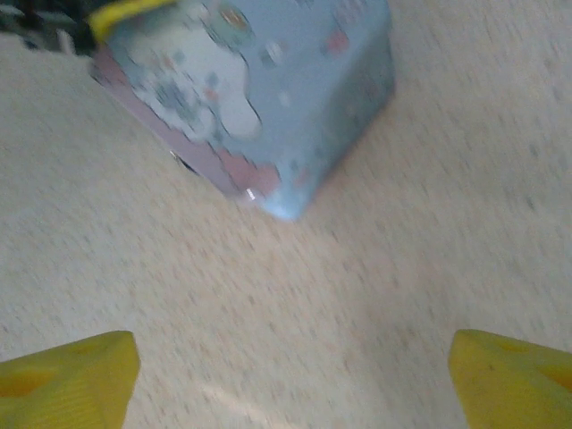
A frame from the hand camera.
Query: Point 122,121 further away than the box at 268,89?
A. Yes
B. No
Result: A
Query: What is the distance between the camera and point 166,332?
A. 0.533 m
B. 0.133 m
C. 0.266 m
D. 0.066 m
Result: C
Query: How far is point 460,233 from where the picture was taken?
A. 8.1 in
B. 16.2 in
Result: A
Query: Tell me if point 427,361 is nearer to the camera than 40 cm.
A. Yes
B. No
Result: A
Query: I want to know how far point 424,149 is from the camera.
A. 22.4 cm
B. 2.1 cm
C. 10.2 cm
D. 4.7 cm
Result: A
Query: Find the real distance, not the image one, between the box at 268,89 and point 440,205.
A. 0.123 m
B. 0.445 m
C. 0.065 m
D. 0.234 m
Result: A
